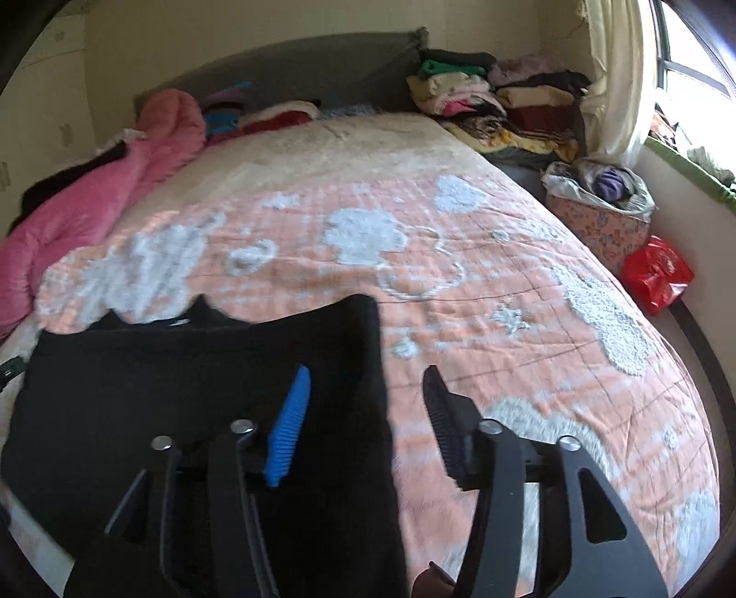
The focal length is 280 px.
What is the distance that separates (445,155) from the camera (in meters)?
0.589

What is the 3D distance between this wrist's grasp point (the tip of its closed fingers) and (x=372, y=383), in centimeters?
2.4

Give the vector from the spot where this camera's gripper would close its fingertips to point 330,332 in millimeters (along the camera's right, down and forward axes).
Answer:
(-23, -17, 47)

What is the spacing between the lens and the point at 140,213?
21.30 inches

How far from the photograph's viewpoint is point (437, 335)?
0.201 meters

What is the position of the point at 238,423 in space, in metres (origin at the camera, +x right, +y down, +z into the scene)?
(-0.037, 0.035, 0.070)

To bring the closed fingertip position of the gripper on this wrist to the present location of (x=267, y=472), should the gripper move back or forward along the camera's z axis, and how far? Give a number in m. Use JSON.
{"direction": "back", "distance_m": 0.073}

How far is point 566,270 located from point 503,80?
139.2 cm

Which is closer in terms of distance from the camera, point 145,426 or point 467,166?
point 145,426

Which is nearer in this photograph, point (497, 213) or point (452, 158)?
point (497, 213)

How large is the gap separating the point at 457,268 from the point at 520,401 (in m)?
0.142

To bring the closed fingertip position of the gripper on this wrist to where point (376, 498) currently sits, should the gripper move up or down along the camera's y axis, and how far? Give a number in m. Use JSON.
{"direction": "down", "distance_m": 0.057}

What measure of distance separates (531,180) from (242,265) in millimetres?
1386

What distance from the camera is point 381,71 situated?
1298 millimetres

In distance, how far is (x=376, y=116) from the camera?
1211 millimetres

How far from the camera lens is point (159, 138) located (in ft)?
3.178

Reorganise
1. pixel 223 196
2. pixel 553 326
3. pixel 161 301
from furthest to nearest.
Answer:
pixel 223 196 > pixel 161 301 > pixel 553 326

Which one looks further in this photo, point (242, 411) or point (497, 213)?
point (497, 213)

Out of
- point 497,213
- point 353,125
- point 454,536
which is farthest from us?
point 353,125

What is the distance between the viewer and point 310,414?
0.144m

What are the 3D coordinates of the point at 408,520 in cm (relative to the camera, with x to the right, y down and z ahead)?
(2.1, 10.9, 10.8)

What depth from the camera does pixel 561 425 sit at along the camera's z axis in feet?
0.442

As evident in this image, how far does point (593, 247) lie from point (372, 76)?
60.13 inches

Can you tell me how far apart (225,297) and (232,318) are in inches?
2.03

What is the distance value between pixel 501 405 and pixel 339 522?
4.61 inches

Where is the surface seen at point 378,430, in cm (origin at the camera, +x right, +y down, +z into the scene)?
(0.7, 6.7, 13.6)

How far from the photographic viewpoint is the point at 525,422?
0.143 meters
